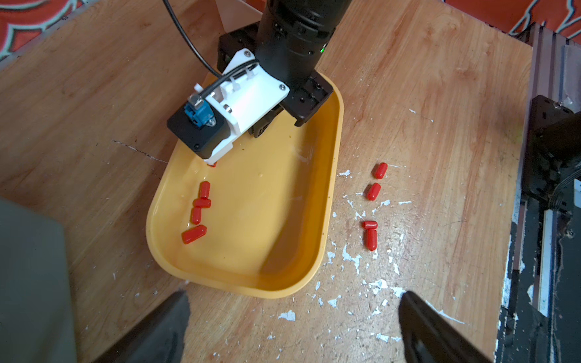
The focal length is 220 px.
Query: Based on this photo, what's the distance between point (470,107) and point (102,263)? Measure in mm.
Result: Estimated: 561 millimetres.
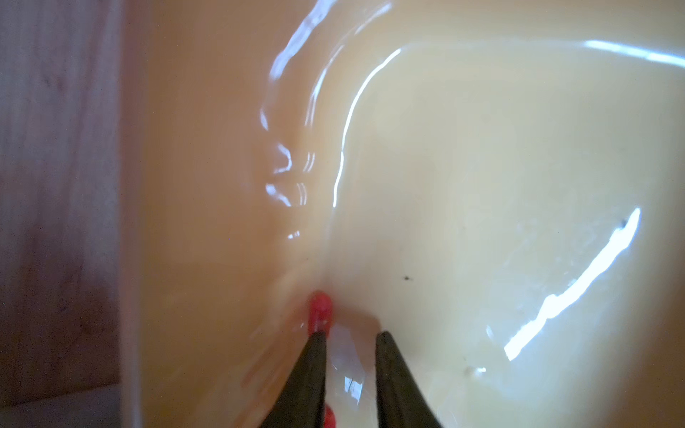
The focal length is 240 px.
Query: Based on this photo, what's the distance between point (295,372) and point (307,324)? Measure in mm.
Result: Estimated: 36 millimetres.
